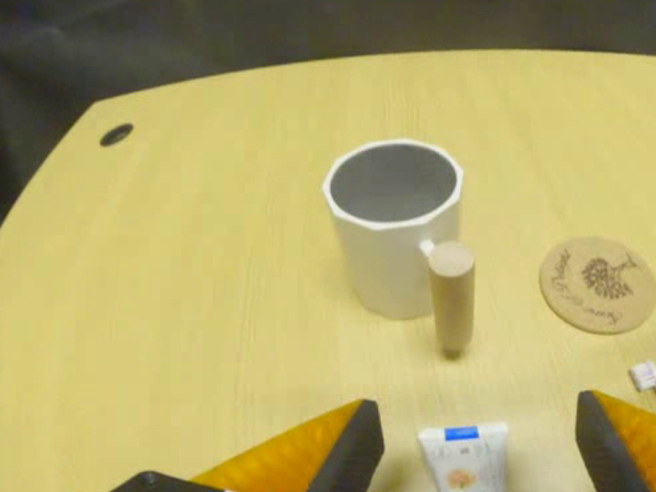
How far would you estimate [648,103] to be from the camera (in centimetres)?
41.4

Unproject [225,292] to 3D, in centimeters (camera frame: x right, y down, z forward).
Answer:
(-8.9, 4.5, 35.2)

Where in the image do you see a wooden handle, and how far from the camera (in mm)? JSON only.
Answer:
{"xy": [451, 296], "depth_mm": 200}

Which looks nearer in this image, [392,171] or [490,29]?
[392,171]

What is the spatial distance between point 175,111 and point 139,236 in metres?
0.29

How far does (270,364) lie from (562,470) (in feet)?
0.69

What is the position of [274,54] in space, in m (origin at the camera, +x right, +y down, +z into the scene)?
(-0.110, -0.345, 0.634)

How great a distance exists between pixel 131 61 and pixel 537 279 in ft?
2.54

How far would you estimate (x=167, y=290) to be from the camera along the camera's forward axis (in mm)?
369

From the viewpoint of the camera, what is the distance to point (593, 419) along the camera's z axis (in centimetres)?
11.0

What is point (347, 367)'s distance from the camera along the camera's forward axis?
0.28m

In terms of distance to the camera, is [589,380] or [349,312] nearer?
[589,380]

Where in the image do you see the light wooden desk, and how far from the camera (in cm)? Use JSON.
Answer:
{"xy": [160, 296], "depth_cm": 36.5}

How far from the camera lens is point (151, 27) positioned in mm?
602

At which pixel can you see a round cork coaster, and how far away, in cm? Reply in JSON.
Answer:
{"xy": [598, 285], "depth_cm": 26.6}

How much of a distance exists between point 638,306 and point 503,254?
11.7 cm

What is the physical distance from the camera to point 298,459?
0.11m

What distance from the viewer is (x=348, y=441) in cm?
12.5

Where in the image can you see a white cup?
(393, 222)

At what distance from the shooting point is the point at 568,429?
0.674 feet

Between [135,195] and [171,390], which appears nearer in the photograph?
[171,390]
